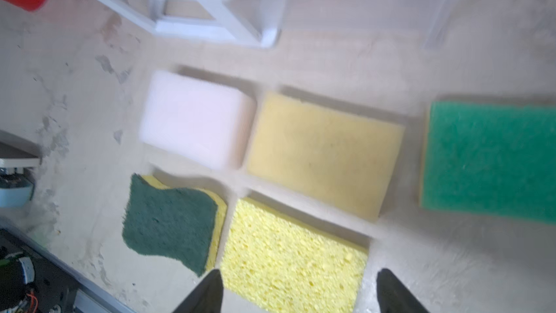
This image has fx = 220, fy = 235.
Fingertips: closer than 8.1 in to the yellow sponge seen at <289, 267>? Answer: yes
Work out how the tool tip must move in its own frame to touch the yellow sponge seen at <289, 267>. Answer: 0.4 in left, then 3.0 in down, then 2.7 in forward
